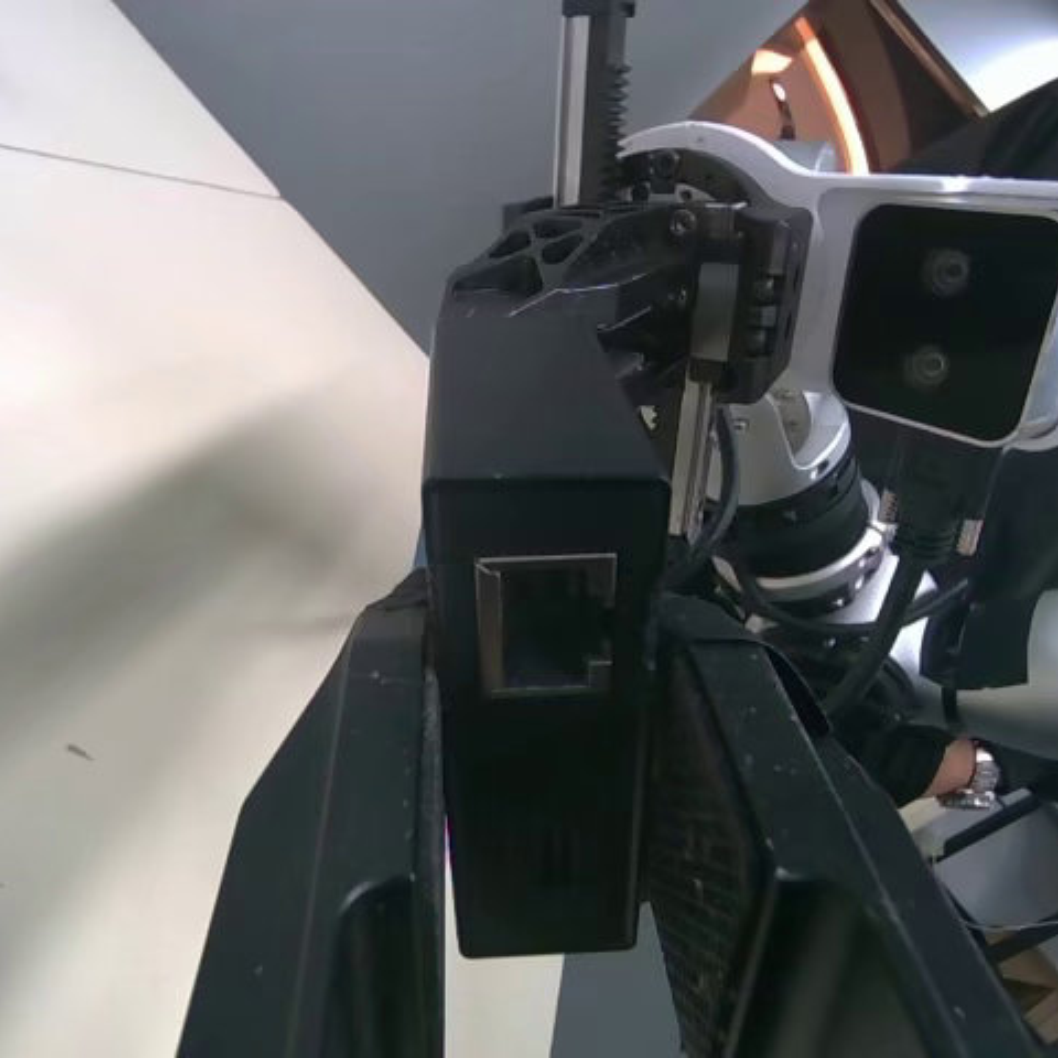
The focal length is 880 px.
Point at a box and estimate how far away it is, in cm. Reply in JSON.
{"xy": [545, 642], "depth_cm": 7.5}
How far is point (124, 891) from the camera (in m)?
0.196
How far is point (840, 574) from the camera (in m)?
0.296
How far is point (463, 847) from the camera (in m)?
0.085
